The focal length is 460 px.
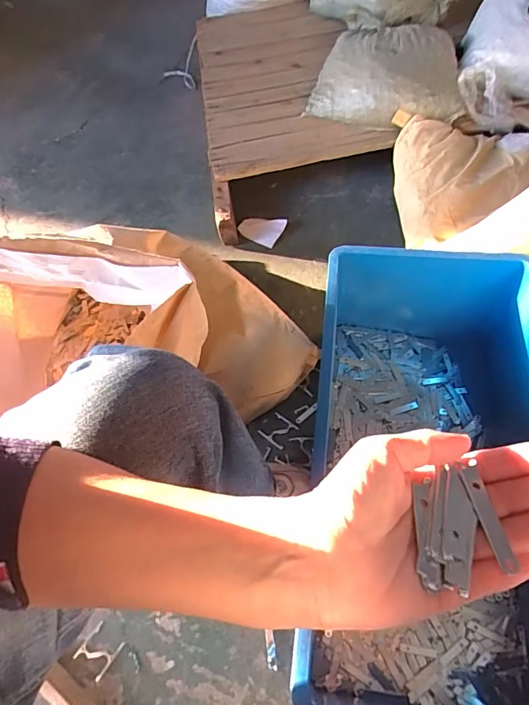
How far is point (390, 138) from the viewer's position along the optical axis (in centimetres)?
108.5

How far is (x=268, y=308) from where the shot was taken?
832mm

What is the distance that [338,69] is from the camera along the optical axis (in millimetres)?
1150

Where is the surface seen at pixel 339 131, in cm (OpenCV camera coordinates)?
(18.4, -54.1, 112.8)

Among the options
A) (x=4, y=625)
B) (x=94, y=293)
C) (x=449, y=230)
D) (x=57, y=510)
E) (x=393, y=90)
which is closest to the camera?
(x=57, y=510)

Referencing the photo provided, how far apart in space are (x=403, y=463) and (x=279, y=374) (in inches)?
21.89

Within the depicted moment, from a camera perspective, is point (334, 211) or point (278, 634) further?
point (334, 211)

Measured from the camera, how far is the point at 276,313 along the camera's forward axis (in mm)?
832

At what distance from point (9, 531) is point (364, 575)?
16.0 centimetres

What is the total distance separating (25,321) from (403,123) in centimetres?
92.3

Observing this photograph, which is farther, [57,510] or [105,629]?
[105,629]

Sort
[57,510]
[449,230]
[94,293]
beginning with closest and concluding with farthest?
[57,510] → [94,293] → [449,230]

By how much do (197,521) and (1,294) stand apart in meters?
0.69

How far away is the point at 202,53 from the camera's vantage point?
58.11 inches

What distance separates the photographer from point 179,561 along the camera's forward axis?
0.20 m

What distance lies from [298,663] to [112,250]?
17.53 inches

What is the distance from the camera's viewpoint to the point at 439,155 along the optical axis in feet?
3.28

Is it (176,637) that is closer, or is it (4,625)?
(4,625)

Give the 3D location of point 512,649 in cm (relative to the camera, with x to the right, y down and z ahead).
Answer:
(30.9, 37.1, 57.5)

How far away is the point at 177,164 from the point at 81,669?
112.4cm

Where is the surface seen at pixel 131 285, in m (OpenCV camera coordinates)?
(-0.145, -0.074, 0.504)

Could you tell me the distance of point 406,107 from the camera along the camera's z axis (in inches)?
41.26

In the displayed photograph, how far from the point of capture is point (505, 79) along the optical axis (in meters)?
1.08
